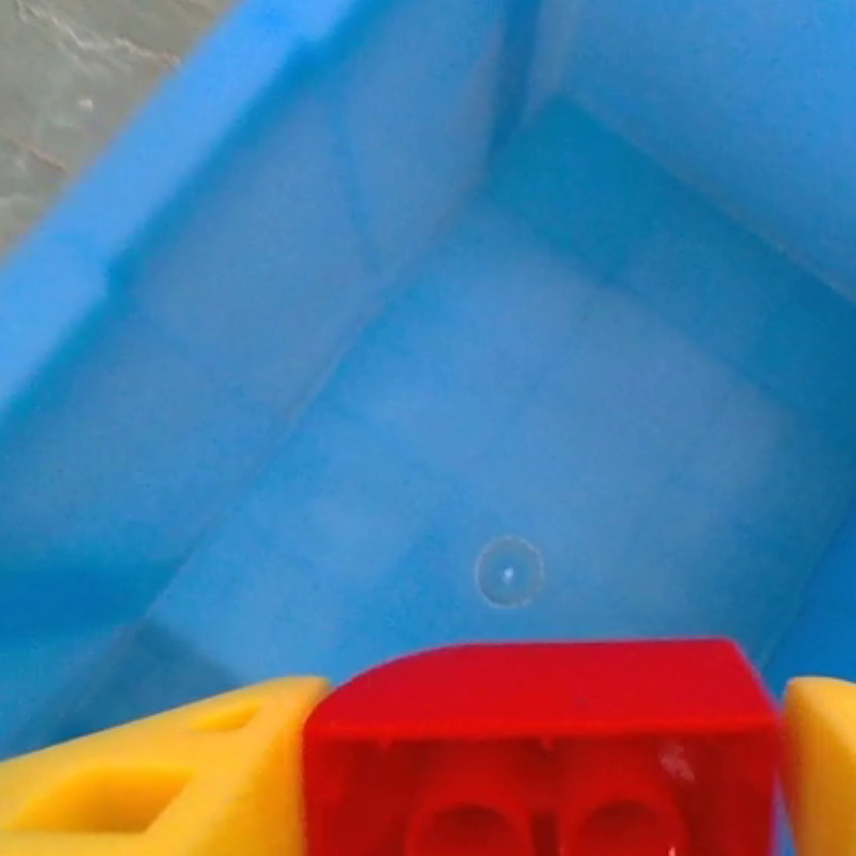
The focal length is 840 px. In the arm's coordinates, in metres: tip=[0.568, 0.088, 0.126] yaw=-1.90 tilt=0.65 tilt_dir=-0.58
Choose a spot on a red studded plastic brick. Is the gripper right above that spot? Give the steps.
Red studded plastic brick: at (571, 778)
Spot straight below the gripper: (556, 716)
Offset right in the picture ≈ -0.002 m
Offset up in the picture ≈ -0.002 m
Picture right, in the arm's axes = (cos(yaw), sin(yaw)) = (cos(-1.90), sin(-1.90)) = (-0.323, -0.946)
Picture up, in the arm's axes = (-sin(yaw), cos(yaw)) = (0.946, -0.323)
Move = offset right * picture right + offset up * picture up = -0.002 * (-0.323, -0.946) + (-0.002) * (0.946, -0.323) = (-0.001, 0.003) m
Goal = tip + move = (0.568, 0.088) + (-0.001, 0.003) = (0.567, 0.091) m
Distance to move = sqrt((-0.001)^2 + 0.003^2) = 0.003 m
Lined up (within 0.02 m)? 0.003 < 0.02, so yes
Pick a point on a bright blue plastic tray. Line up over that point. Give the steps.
Bright blue plastic tray: at (629, 265)
Spot straight below the gripper: (556, 716)
Offset right in the picture ≈ 0.037 m
Offset up in the picture ≈ 0.090 m
Picture right, in the arm's axes = (cos(yaw), sin(yaw)) = (cos(-1.90), sin(-1.90)) = (-0.323, -0.946)
Picture up, in the arm's axes = (-sin(yaw), cos(yaw)) = (0.946, -0.323)
Move = offset right * picture right + offset up * picture up = 0.037 * (-0.323, -0.946) + 0.090 * (0.946, -0.323) = (0.073, -0.064) m
Goal = tip + move = (0.568, 0.088) + (0.073, -0.064) = (0.641, 0.024) m
Distance to move = sqrt(0.073^2 + (-0.064)^2) = 0.097 m
Lined up already (within 0.02 m)? 0.097 >= 0.02, so no
